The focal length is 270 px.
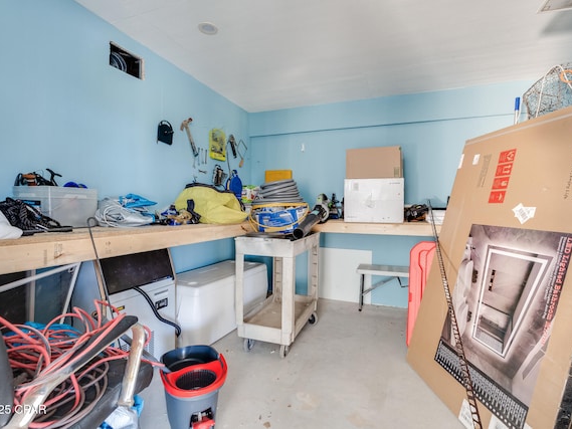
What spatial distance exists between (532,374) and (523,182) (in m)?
0.85

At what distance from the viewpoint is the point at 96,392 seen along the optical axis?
2.55ft

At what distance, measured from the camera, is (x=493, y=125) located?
2.56 meters

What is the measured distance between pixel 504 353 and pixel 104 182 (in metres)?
2.40

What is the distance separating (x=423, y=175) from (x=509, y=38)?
1284 millimetres

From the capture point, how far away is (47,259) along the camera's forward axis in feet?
3.29

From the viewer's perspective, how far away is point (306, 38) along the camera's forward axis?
189 centimetres

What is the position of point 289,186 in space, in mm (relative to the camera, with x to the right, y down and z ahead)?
(30, -234, 2206)

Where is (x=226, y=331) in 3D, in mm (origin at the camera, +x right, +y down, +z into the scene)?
(-490, 973, 2237)

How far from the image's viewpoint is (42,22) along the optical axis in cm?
148

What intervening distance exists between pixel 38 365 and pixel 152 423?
0.88m

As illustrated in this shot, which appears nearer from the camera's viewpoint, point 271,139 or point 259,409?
point 259,409

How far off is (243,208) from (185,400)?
1.66 metres

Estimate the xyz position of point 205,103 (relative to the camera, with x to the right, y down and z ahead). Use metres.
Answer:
(-0.79, -1.10, 2.66)

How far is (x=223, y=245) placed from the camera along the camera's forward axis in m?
2.94

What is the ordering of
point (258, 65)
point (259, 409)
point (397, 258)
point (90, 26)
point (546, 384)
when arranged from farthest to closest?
point (397, 258), point (258, 65), point (90, 26), point (259, 409), point (546, 384)

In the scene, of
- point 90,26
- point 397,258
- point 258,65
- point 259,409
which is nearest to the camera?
point 259,409

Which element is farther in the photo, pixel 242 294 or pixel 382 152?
pixel 382 152

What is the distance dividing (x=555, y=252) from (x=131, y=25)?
2.66 m

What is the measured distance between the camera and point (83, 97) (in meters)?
1.67

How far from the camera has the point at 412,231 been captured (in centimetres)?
214

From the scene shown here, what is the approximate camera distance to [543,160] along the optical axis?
119 centimetres

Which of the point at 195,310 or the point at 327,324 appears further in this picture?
the point at 327,324
